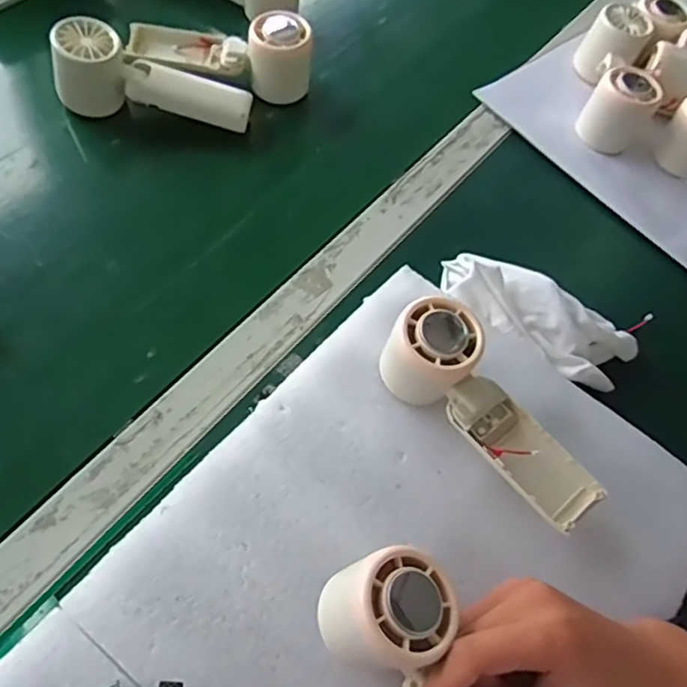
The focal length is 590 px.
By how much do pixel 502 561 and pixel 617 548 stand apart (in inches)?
3.20

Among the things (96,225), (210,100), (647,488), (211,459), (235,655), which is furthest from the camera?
(210,100)

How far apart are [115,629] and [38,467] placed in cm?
13.4

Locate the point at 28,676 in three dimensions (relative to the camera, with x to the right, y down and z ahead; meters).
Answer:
(-0.160, 0.168, 0.277)

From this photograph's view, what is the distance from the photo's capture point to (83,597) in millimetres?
300

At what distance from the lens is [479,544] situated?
0.354 meters

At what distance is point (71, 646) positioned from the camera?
28.7 centimetres

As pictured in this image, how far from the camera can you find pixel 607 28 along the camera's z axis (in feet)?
2.044

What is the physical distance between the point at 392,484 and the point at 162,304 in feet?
0.706

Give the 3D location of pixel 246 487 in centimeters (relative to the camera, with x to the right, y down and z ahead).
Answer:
(-5.8, 8.7, 34.8)

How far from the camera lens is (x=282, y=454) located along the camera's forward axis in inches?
14.29

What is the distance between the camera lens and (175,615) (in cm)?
30.4

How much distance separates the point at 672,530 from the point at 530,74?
46.3cm

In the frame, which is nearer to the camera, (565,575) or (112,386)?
(565,575)

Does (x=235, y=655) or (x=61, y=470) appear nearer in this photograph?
(x=235, y=655)

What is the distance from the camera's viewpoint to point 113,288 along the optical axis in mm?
438

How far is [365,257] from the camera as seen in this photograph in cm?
49.2

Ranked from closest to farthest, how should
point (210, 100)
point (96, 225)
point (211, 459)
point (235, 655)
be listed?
point (235, 655), point (211, 459), point (96, 225), point (210, 100)

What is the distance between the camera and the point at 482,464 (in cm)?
38.1

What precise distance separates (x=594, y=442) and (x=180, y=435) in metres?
0.286

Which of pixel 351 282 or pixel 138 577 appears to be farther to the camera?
pixel 351 282

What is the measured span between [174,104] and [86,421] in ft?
0.947

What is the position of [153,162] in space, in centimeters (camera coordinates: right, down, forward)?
(-16.5, -15.4, 51.9)
